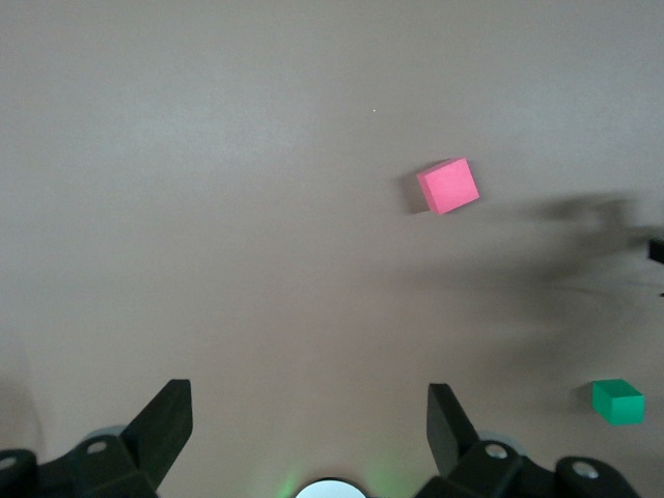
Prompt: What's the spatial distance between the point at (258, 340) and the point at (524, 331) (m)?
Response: Approximately 0.438 m.

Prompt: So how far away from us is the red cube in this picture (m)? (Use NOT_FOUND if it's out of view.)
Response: About 0.549 m from the camera.

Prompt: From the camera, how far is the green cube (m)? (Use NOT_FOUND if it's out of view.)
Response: The camera is 0.627 m from the green cube.

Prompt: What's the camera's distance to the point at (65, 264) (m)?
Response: I'd say 0.647 m.

